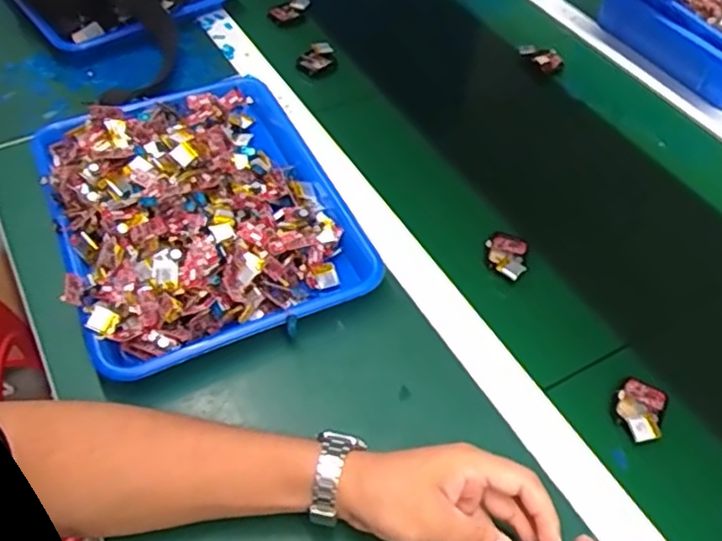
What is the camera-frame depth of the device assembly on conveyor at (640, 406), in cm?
52.7
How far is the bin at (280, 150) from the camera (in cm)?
63.4
